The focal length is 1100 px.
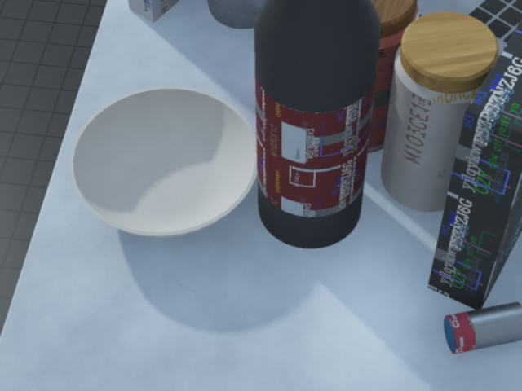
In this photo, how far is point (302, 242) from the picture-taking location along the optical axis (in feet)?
2.57

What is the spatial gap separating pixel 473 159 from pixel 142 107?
0.965ft

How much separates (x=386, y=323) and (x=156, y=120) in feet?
0.78

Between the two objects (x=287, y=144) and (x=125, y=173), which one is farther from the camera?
(x=125, y=173)

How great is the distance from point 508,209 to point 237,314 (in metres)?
0.20

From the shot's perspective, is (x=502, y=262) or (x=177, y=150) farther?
(x=177, y=150)

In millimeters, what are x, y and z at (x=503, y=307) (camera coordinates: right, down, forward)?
(161, 74, 730)

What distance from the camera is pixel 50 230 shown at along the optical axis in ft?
2.62

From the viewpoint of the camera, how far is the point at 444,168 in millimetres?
757

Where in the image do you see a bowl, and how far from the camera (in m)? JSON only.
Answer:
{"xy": [164, 161], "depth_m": 0.831}

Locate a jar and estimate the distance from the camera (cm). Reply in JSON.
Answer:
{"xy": [432, 104], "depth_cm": 70.6}

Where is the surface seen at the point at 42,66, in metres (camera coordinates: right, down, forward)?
(-0.420, -0.249, 2.118)

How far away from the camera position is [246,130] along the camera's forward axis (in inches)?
31.99

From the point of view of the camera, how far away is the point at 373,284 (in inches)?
30.32

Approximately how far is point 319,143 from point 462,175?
9.3 cm

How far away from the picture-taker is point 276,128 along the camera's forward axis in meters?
0.69

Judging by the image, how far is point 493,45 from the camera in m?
0.70

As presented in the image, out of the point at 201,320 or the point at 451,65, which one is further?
the point at 201,320

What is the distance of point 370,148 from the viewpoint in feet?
2.71
